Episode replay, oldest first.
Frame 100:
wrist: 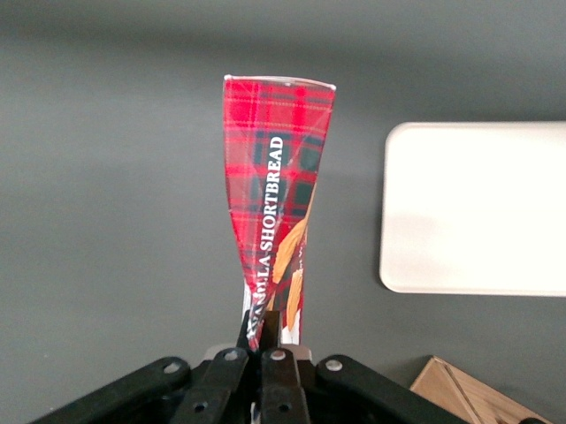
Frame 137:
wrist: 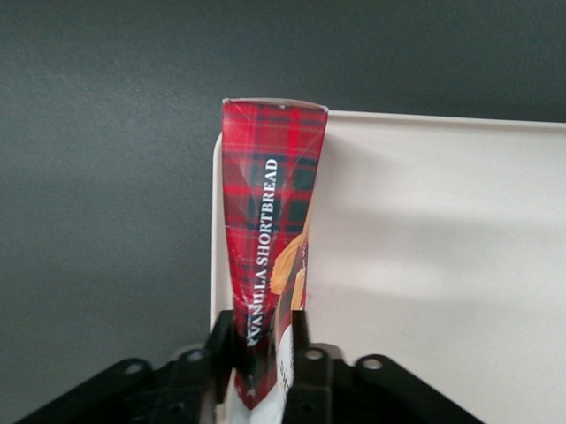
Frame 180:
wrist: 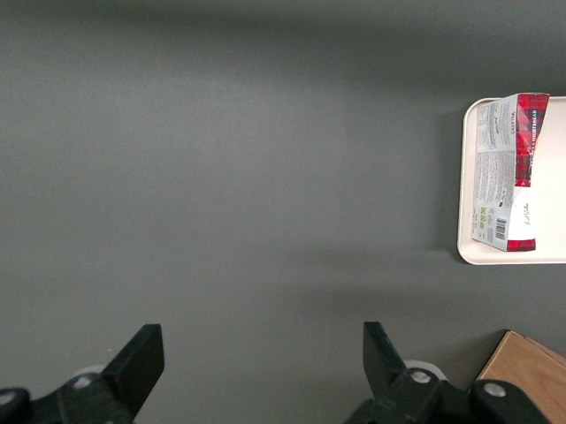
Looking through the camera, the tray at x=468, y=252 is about 560 millimetres away.
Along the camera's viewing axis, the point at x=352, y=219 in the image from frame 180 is 561 millimetres out.
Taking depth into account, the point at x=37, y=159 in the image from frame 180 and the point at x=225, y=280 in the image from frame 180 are 365 millimetres apart.
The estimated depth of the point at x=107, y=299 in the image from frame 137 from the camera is 247 millimetres.
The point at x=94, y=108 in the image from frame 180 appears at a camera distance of 542 millimetres.
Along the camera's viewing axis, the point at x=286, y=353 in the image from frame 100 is 118 millimetres out.
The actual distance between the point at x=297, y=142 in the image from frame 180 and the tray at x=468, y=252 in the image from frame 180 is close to 332 millimetres.
